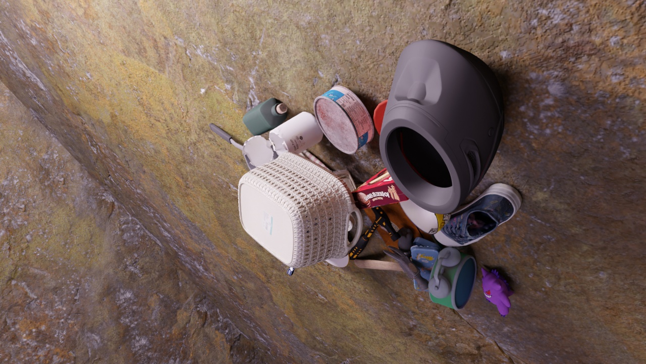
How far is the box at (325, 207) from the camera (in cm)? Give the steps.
Edge pixels: (318, 164), (318, 250)
Physical size ≈ 18.7 cm
Size in pixels = 250 − 164 = 86 px
Focal length ≈ 460 px
Distance from the camera = focal length × physical size / size in pixels = 460 × 18.7 / 86 = 100.0 cm
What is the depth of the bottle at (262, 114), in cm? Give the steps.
Edge pixels: (247, 128), (285, 104)
Physical size ≈ 10.2 cm
Size in pixels = √((285 − 247)² + (128 − 104)²) = 45 px
Distance from the camera = focal length × physical size / size in pixels = 460 × 10.2 / 45 = 104.3 cm
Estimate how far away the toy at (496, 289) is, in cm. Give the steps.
Edge pixels: (481, 271), (510, 304)
Physical size ≈ 9.4 cm
Size in pixels = √((510 − 481)² + (304 − 271)²) = 44 px
Distance from the camera = focal length × physical size / size in pixels = 460 × 9.4 / 44 = 98.3 cm
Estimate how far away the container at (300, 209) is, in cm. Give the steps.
Edge pixels: (239, 211), (360, 212)
Physical size ≈ 23.9 cm
Size in pixels = √((360 − 239)² + (212 − 211)²) = 121 px
Distance from the camera = focal length × physical size / size in pixels = 460 × 23.9 / 121 = 90.9 cm
